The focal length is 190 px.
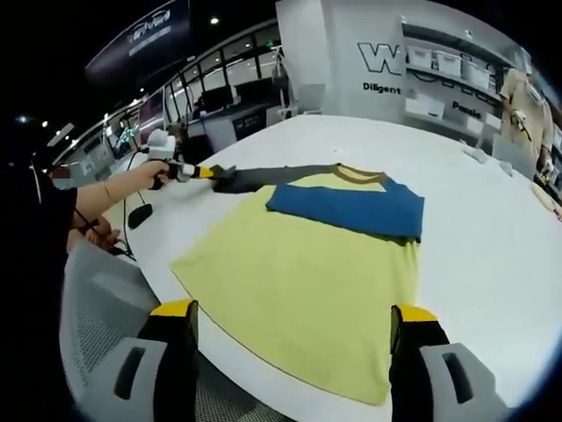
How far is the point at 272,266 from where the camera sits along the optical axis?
262 mm

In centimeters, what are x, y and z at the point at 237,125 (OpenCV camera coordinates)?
(-65.9, -116.5, 199.6)

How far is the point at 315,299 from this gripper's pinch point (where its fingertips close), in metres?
0.10

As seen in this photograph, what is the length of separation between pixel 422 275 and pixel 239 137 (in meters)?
2.34

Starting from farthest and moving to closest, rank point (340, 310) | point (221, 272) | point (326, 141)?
point (326, 141), point (221, 272), point (340, 310)

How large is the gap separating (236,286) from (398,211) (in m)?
0.30

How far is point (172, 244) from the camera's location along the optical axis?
328mm

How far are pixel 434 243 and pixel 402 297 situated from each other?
12.5 centimetres

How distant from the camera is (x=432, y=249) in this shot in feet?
0.78

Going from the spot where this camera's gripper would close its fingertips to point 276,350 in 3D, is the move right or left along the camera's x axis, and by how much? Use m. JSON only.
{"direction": "left", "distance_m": 0.029}

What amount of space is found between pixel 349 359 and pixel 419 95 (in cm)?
239.2

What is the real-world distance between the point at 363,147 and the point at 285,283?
1.728 ft

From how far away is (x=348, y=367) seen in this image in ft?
0.48

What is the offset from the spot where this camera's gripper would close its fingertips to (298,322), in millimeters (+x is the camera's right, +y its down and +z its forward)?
(-3, 65, 70)

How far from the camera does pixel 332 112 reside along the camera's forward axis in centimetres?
221.0

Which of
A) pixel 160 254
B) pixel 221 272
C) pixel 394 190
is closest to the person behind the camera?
pixel 221 272

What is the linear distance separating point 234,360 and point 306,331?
0.10m

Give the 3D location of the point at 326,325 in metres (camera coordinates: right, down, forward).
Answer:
(0.040, 0.122, 0.189)

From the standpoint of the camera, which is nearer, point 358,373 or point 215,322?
point 358,373

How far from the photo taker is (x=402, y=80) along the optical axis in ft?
5.11

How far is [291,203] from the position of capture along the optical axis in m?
0.36

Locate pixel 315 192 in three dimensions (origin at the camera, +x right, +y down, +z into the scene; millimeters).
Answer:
(51, -59, 382)

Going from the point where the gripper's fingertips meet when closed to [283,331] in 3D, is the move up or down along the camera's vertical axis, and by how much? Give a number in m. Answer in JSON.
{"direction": "down", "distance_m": 0.075}

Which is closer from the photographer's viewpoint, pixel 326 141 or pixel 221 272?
pixel 221 272

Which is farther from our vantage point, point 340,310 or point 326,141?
point 326,141

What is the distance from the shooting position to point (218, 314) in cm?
21.4

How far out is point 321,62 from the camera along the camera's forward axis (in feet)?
5.67
